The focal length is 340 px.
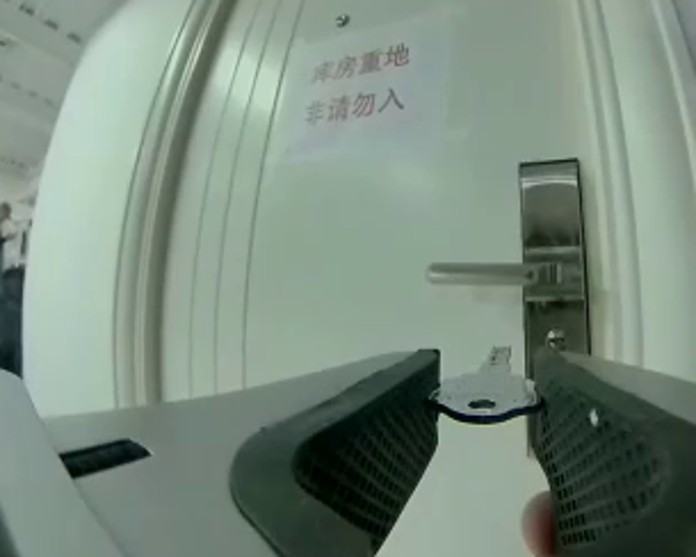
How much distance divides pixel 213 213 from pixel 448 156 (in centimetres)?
45.5

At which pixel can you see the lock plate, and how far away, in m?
[553, 256], 0.308 m

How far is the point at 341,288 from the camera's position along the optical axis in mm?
476

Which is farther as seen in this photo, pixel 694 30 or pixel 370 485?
pixel 694 30

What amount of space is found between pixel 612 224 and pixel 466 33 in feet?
1.11

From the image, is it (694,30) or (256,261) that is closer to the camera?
(694,30)

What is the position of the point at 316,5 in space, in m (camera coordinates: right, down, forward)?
(-0.101, -0.515, 0.562)

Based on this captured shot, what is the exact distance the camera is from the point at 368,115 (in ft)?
1.53

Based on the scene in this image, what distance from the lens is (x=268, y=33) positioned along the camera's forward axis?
633mm

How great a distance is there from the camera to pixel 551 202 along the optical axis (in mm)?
311

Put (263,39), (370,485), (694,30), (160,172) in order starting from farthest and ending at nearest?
(160,172), (263,39), (694,30), (370,485)

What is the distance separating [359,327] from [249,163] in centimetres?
35.3

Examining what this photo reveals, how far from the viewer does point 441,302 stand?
15.41 inches

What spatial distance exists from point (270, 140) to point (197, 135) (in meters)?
0.25

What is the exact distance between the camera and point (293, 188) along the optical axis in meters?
0.54

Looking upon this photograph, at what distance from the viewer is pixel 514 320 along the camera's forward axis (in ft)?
1.12

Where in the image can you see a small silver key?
(482, 396)

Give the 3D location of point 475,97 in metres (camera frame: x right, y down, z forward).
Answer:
(0.151, -0.226, 0.371)

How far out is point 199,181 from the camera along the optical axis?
0.69 m
